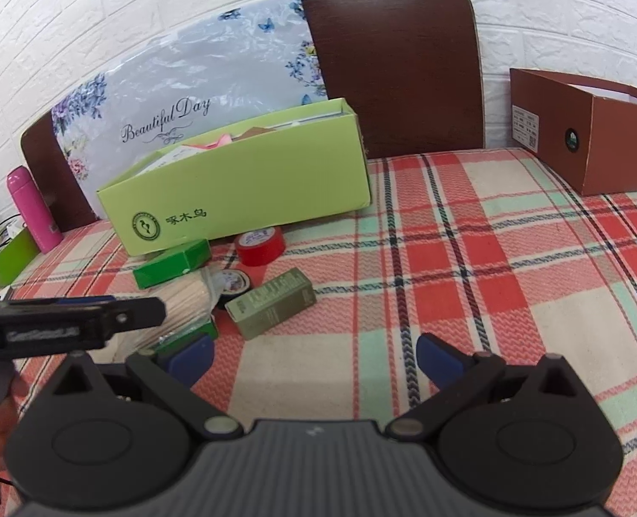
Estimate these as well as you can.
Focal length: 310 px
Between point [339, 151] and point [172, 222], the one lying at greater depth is point [172, 222].
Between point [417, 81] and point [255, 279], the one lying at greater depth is point [417, 81].
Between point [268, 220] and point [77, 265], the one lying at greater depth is point [77, 265].
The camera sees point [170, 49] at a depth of 33.1 cm.
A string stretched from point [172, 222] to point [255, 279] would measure 11.1 cm.
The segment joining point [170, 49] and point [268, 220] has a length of 29.8 cm.
